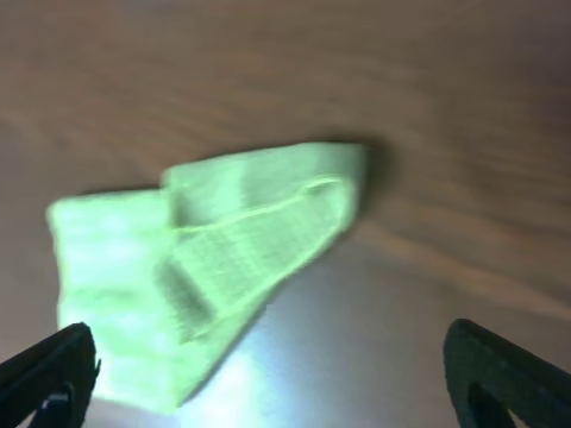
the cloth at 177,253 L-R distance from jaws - 0.063 metres to the left
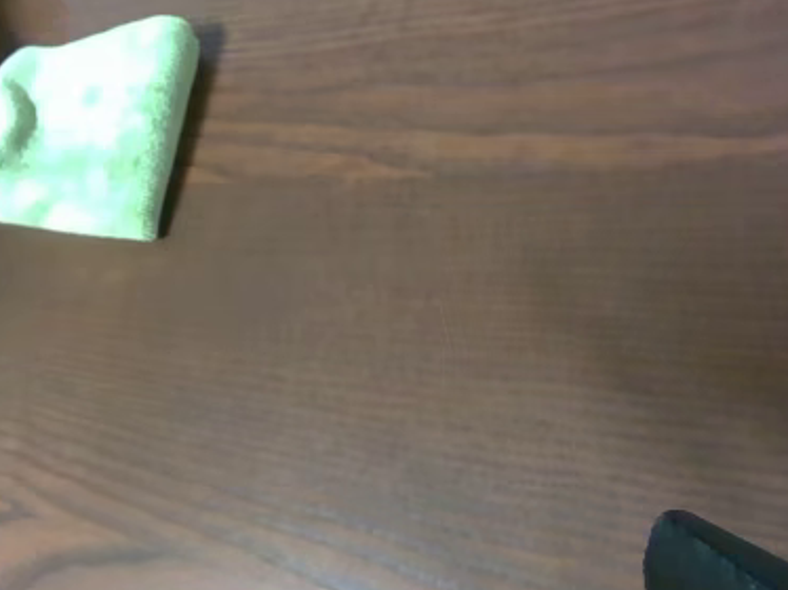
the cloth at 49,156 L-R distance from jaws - 0.137 metres to the left
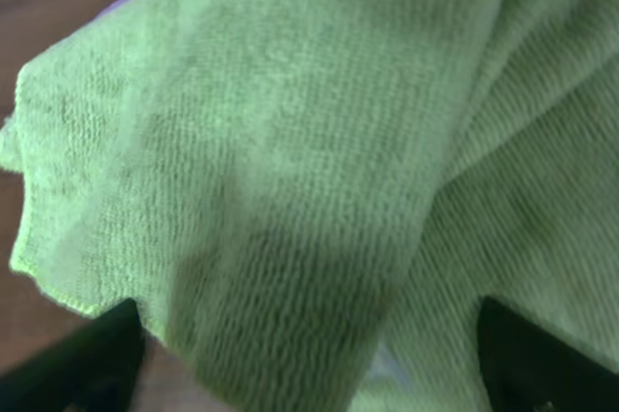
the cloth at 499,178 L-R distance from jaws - 0.053 metres to the right
